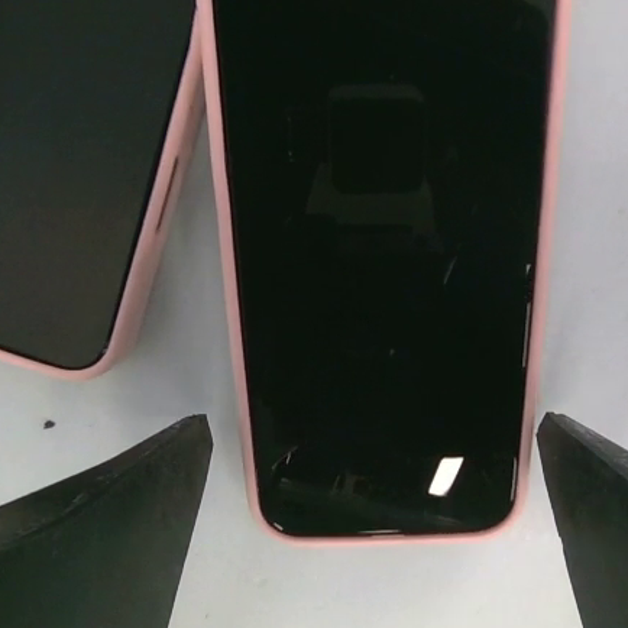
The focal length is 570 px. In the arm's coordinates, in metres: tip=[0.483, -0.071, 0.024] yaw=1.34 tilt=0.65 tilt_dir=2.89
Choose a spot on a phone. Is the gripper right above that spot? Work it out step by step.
Phone: at (382, 130)
Spot straight below the gripper: (372, 419)
Error right in the image ~ 0.003 m
Error up in the image ~ 0.071 m
Image right, in the arm's axes = (cos(yaw), sin(yaw)) = (cos(1.34), sin(1.34)) = (0.229, 0.973)
Image up, in the arm's axes = (-sin(yaw), cos(yaw)) = (-0.973, 0.229)
Move = error right * image right + error up * image up = 0.003 * (0.229, 0.973) + 0.071 * (-0.973, 0.229) = (-0.068, 0.019) m
Goal = tip + move = (0.483, -0.071) + (-0.068, 0.019) = (0.415, -0.052) m
Length of the move = sqrt((-0.068)**2 + 0.019**2) = 0.071 m
Lined up (within 0.02 m)? 0.071 >= 0.02, so no
